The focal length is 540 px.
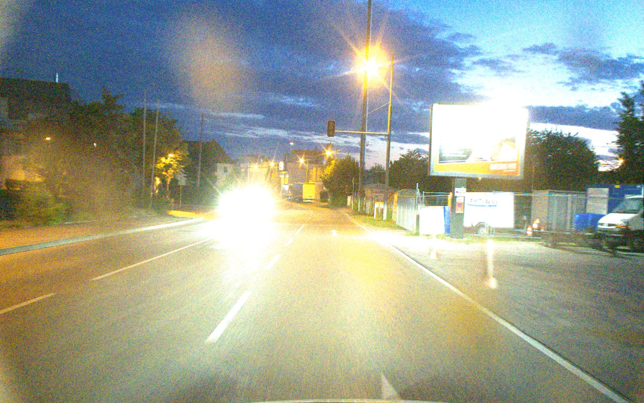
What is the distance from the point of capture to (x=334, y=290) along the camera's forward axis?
925cm

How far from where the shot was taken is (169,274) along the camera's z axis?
10.9 meters

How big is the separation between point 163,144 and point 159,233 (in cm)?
1611

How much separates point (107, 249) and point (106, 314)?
9.19m

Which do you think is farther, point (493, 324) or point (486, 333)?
point (493, 324)

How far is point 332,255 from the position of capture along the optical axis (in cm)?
1531

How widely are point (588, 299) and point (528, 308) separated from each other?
1734 mm

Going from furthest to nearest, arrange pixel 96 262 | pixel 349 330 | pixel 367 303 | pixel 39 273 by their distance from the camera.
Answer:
pixel 96 262 > pixel 39 273 > pixel 367 303 > pixel 349 330

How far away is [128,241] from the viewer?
61.1 ft

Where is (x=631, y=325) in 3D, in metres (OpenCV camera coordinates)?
(4.10, 1.64, 7.30)

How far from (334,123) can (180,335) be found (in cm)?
3142

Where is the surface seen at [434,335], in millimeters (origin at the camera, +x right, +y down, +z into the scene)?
(1274, 1551, 6437)

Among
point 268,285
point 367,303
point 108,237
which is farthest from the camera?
point 108,237

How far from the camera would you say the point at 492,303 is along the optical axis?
28.6 feet

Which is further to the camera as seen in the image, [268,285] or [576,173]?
[576,173]

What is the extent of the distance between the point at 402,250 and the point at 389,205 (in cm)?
2187

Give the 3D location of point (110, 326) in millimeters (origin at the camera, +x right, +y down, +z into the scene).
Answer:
(-2602, 1465, 6509)

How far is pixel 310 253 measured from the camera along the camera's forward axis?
15.8 m

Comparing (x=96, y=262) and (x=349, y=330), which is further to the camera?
(x=96, y=262)

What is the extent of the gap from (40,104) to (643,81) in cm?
6147

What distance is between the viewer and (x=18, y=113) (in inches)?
2471

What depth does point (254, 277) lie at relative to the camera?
417 inches

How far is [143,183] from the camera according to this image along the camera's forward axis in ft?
126
